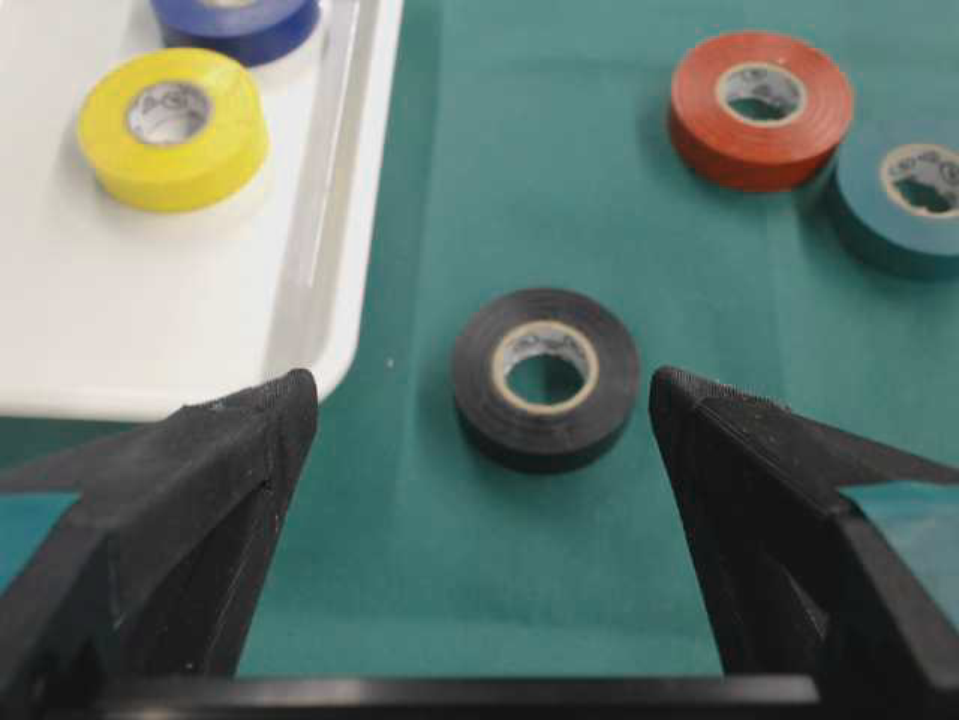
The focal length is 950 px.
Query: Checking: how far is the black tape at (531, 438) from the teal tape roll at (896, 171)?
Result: 7.8 inches
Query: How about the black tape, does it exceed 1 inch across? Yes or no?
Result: yes
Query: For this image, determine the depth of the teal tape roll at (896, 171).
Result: 15.3 inches
